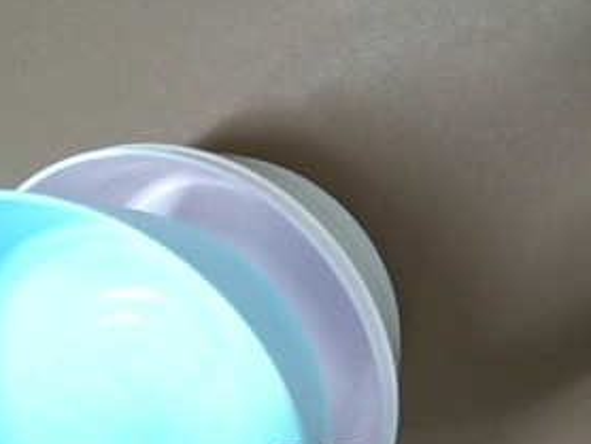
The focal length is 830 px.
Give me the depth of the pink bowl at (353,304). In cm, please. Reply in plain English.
The range from the camera to the pink bowl at (353,304) is 21.2cm.

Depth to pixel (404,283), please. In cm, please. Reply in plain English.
Measured from the camera, pixel (404,283) is 23.0cm away.

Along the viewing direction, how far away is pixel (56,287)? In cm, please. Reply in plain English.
Pixel (56,287) sits 19.1cm from the camera.

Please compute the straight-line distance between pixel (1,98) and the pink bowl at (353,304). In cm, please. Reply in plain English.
As the crow flies, pixel (1,98) to the pink bowl at (353,304) is 13.4cm.

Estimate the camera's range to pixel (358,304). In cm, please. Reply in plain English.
Pixel (358,304) appears at a camera distance of 21.2cm.

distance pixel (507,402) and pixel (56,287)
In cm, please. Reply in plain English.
The 3D distance between pixel (507,402) and pixel (56,287) comes to 12.3cm.

